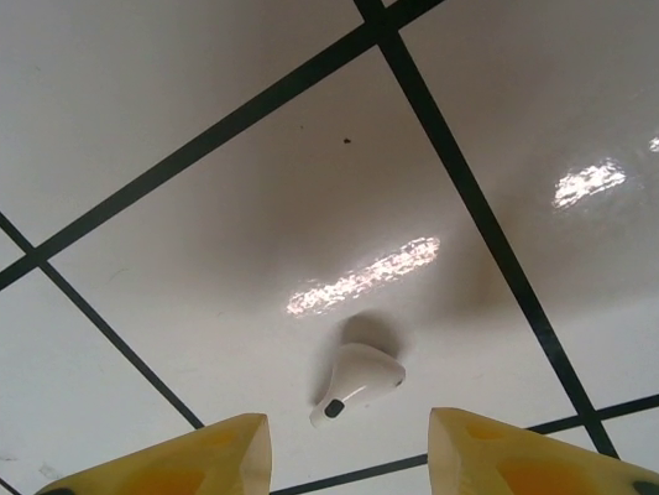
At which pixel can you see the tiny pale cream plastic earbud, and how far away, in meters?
(356,383), 0.109 meters

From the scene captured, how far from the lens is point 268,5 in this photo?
0.275 ft

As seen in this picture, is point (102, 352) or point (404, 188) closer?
point (404, 188)

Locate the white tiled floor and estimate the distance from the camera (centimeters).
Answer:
(189, 141), 9.9 centimeters

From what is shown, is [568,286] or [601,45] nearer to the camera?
[601,45]

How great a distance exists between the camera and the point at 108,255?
118 millimetres

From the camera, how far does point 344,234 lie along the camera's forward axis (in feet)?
0.337

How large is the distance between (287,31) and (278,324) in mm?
65

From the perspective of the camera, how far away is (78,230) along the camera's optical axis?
0.380ft

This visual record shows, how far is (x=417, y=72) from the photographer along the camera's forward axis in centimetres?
8.5

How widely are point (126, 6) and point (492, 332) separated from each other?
0.098 m

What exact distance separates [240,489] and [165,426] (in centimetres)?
8.7

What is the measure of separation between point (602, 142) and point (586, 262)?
0.024 metres

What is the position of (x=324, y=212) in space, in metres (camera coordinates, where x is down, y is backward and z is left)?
(-0.007, -0.101, 0.001)

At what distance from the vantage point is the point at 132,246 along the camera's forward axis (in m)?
0.115

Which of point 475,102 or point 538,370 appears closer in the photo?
point 475,102

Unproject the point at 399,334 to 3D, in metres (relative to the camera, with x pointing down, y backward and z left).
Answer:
(0.020, -0.113, -0.016)

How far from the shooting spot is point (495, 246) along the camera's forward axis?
9.8cm

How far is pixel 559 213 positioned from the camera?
0.301ft
